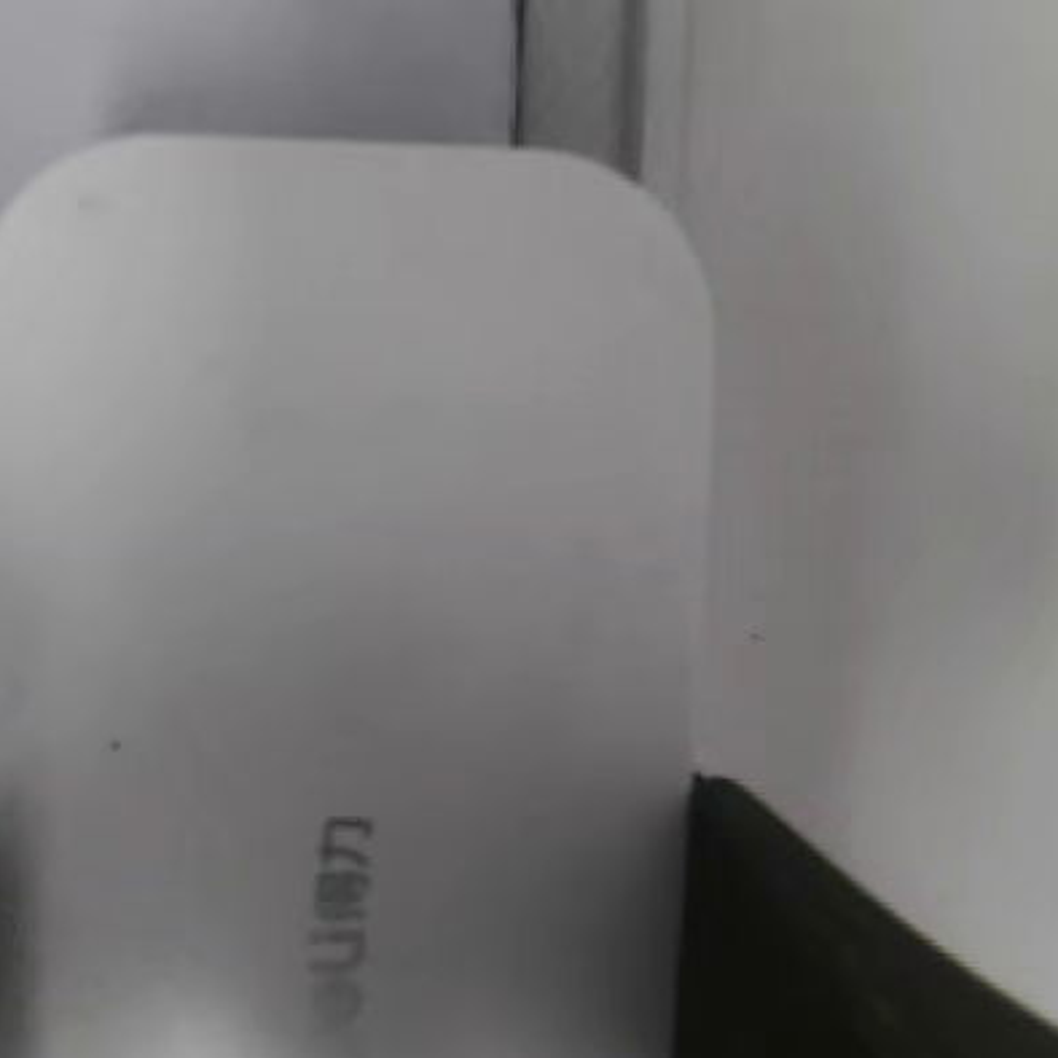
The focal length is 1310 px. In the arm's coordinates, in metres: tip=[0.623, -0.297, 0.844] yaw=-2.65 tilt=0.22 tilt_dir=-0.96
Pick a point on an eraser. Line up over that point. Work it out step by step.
Eraser: pixel (337, 538)
Where the gripper would land: (329, 871)
Error right in the picture ≈ 0.001 m
Error up in the picture ≈ 0.032 m
Picture right, in the arm's axes = (cos(yaw), sin(yaw)) = (cos(-2.65), sin(-2.65)) = (-0.882, -0.472)
Picture up, in the arm's axes = (-sin(yaw), cos(yaw)) = (0.472, -0.882)
Move = error right × picture right + error up × picture up = 0.001 × (-0.882, -0.472) + 0.032 × (0.472, -0.882) = (0.014, -0.029) m
New position = tip + move = (0.623, -0.297) + (0.014, -0.029) = (0.637, -0.326) m
Distance to move = √(0.014² + (-0.029)²) = 0.032 m
Lined up before moving (within 0.02 m)? 0.032 ≥ 0.02, so no
